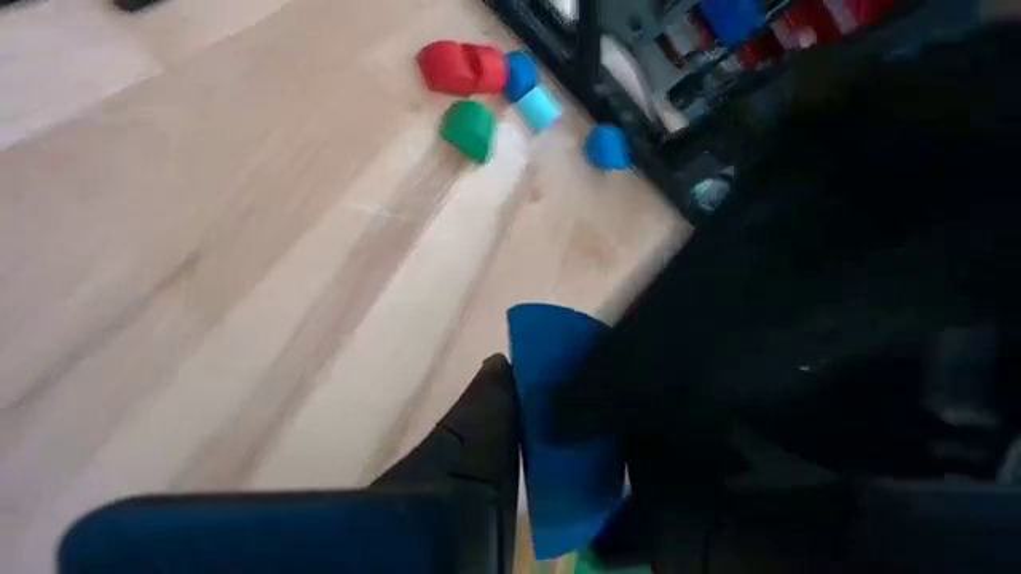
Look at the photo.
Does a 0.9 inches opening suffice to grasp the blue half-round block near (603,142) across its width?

No.

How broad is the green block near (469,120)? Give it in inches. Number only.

1.5

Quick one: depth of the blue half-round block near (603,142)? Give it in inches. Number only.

17.9

